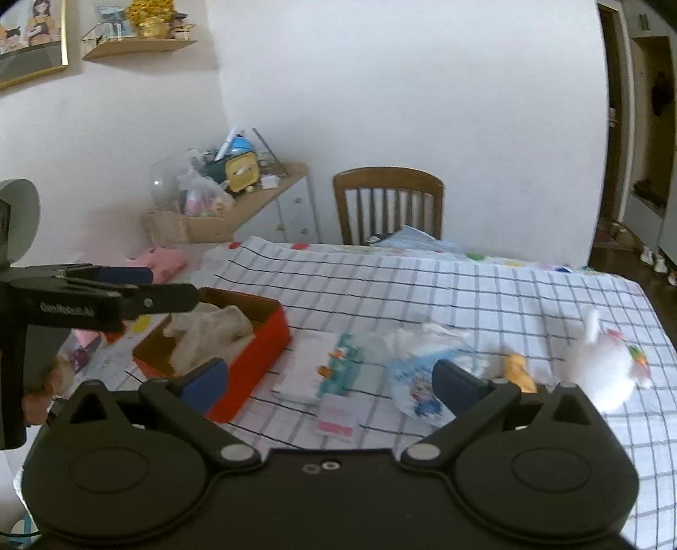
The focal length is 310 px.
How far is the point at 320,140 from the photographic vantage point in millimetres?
1201

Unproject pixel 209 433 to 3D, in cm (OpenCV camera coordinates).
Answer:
(-2.7, 3.2, 6.2)

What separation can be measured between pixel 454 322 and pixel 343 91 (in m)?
1.022

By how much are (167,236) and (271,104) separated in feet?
2.374

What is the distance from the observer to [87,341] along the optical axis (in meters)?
0.528

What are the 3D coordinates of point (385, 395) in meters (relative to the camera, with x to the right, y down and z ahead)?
(0.066, 0.130, 0.367)

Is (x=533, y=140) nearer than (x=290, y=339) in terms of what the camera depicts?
No

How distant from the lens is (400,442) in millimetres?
309

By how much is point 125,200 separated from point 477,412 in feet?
3.489

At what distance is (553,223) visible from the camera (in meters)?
1.065

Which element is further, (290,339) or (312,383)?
(290,339)

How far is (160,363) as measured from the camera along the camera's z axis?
1.474ft

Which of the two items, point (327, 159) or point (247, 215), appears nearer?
point (247, 215)

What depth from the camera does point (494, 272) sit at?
1.759ft

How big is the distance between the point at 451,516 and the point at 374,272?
22.14 inches

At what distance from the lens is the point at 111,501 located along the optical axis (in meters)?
0.034

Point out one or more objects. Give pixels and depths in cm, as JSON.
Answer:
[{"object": "tablecloth", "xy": [423, 288], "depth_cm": 53.2}]

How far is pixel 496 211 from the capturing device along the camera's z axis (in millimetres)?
1134
